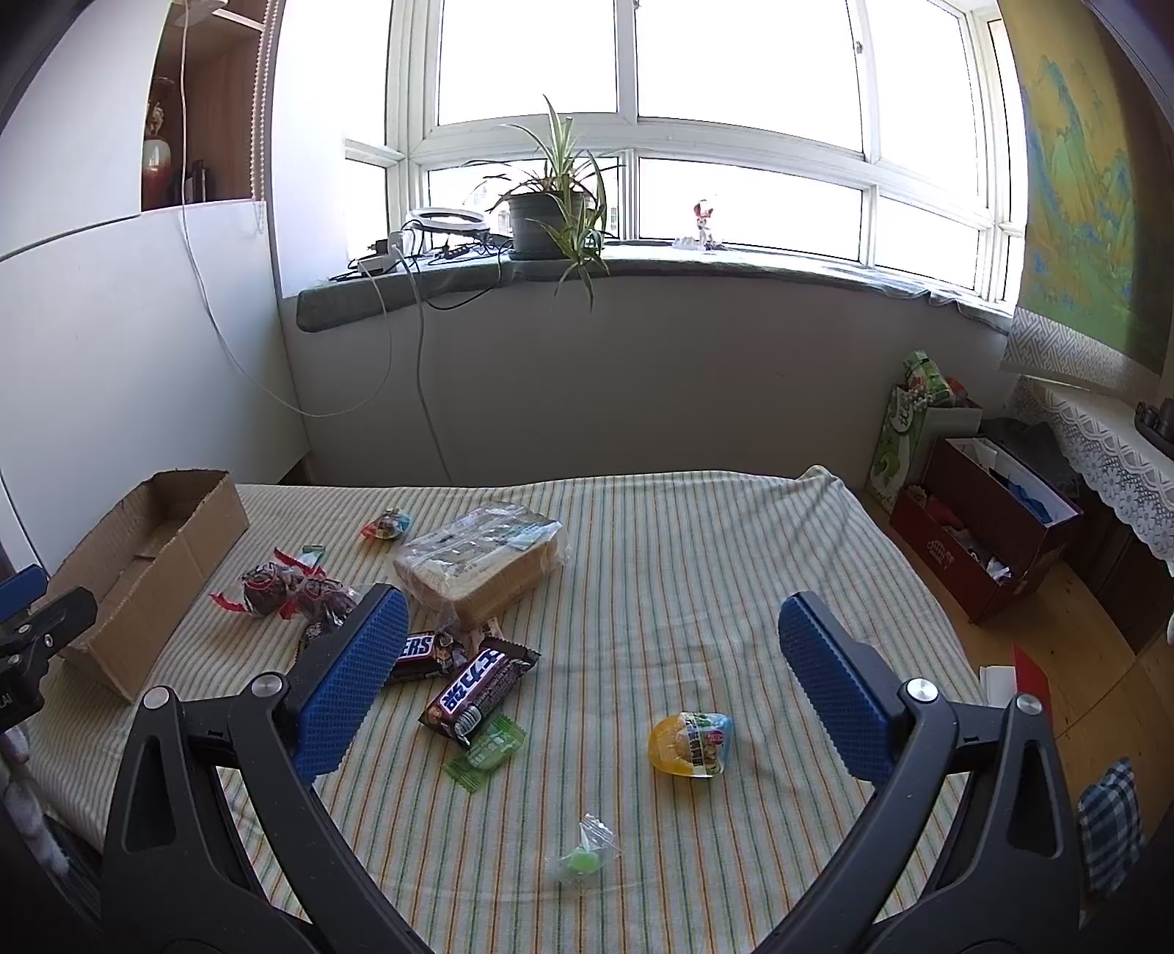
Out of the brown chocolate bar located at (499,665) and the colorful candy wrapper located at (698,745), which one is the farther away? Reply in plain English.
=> As for the brown chocolate bar located at (499,665) and the colorful candy wrapper located at (698,745), the farther away is the brown chocolate bar.
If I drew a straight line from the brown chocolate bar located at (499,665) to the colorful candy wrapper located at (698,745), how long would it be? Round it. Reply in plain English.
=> distance from the brown chocolate bar located at (499,665) to the colorful candy wrapper located at (698,745) is roughly 0.12 meters
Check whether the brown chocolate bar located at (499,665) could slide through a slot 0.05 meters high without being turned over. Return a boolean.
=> True
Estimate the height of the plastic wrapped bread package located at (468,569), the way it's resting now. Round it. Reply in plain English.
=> The plastic wrapped bread package located at (468,569) stands 0.04 meters high.
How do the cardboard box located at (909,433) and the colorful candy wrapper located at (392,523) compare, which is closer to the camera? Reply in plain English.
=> Comparing the cardboard box located at (909,433) with the colorful candy wrapper located at (392,523), the nearer to the camera is the colorful candy wrapper.
